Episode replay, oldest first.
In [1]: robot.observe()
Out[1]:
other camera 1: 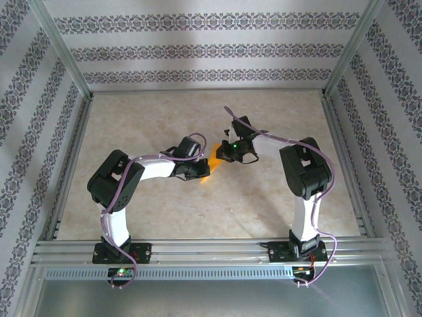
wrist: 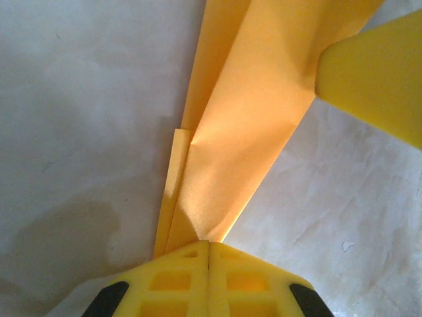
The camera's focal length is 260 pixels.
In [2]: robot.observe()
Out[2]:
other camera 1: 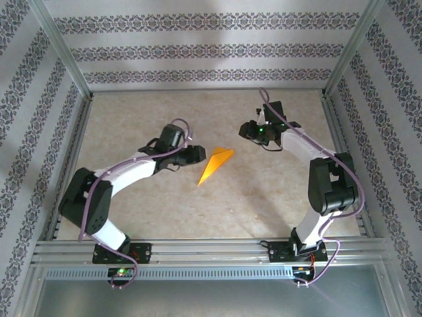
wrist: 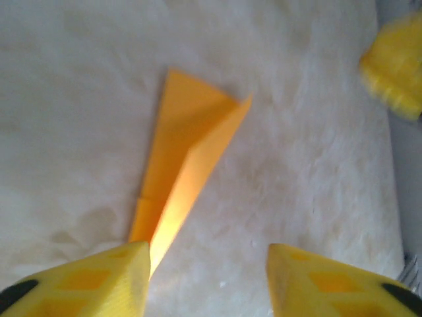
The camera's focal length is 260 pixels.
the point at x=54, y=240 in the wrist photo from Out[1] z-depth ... 2.6 inches.
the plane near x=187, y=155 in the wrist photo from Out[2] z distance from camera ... 8.0 inches.
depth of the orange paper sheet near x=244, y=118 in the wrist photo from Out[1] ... 3.3 inches.
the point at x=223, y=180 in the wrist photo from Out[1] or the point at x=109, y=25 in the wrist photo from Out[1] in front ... The point at x=109, y=25 in the wrist photo from Out[1].
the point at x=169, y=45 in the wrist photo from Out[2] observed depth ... 8.2 inches.
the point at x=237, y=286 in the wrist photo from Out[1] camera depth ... 2.8 inches.
